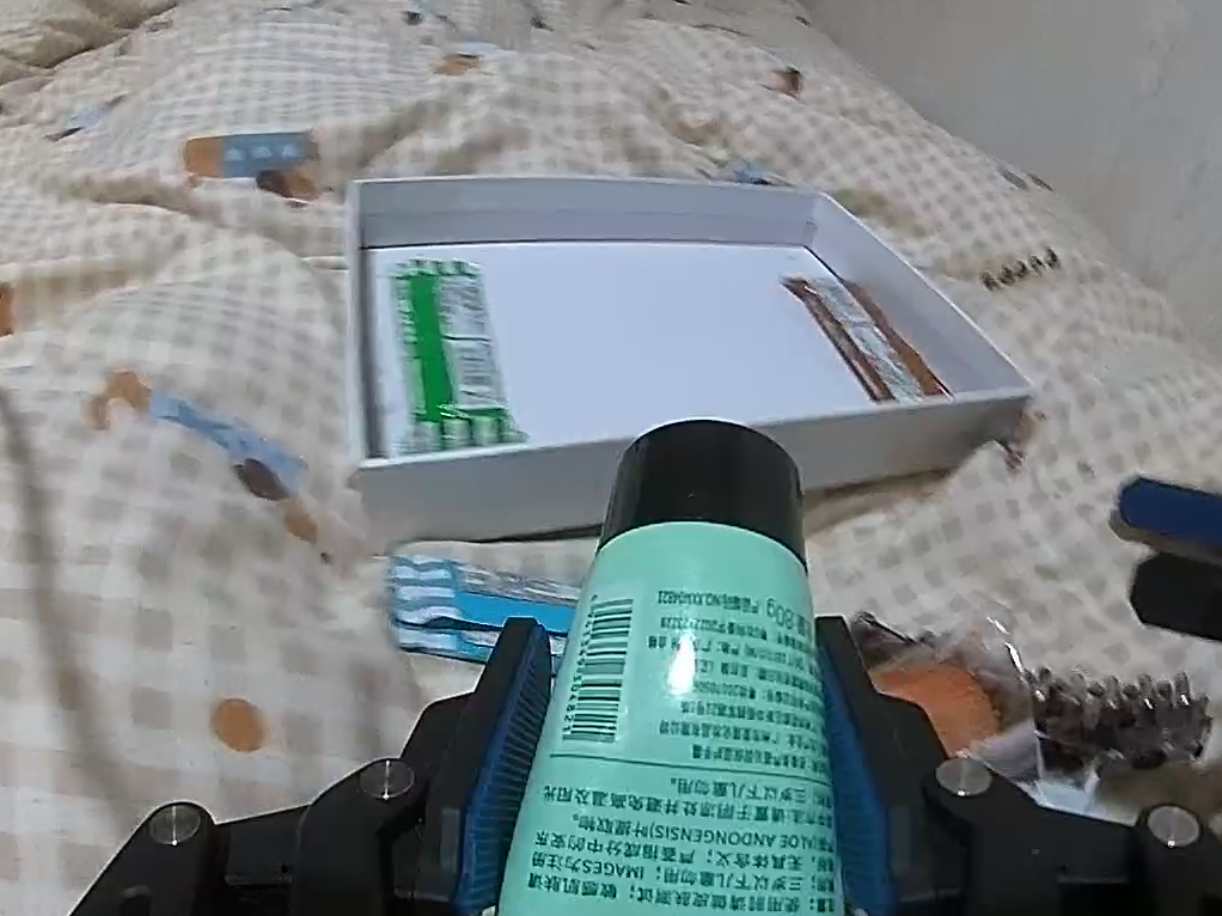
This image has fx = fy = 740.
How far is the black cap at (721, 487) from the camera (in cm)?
11.7
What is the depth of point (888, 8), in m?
0.918
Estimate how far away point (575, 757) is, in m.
0.086
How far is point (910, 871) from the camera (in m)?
0.067
